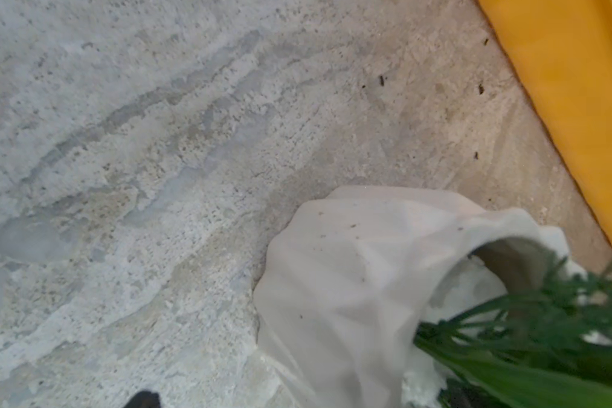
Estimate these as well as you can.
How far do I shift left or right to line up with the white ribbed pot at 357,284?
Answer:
Right: 13 millimeters
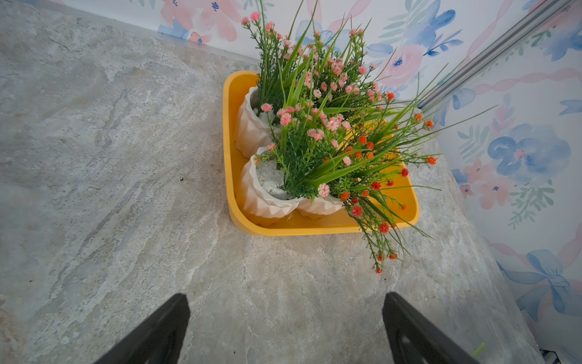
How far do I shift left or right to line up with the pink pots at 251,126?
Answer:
Left: 50 millimeters
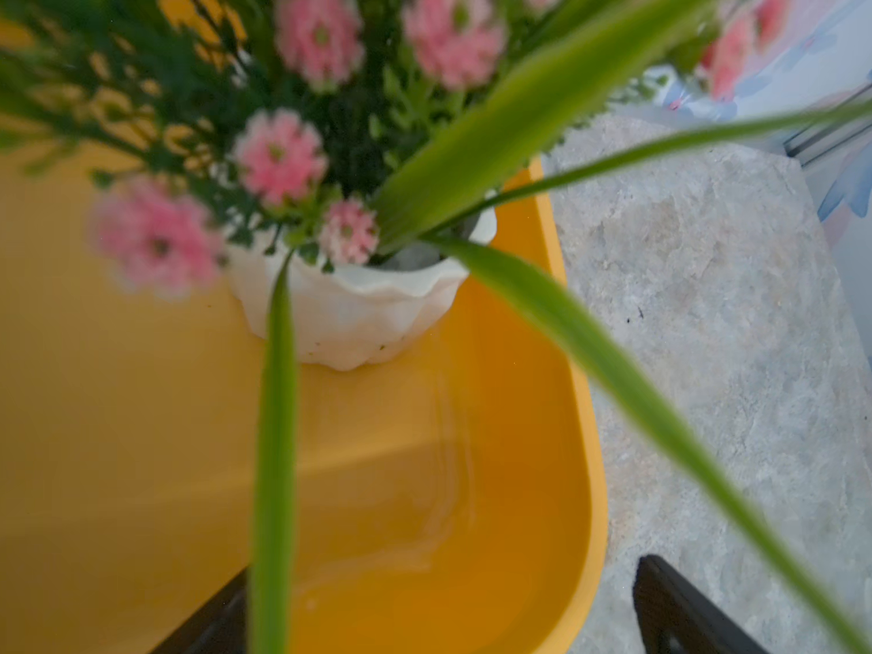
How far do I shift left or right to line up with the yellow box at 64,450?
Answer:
Left: 136 millimeters
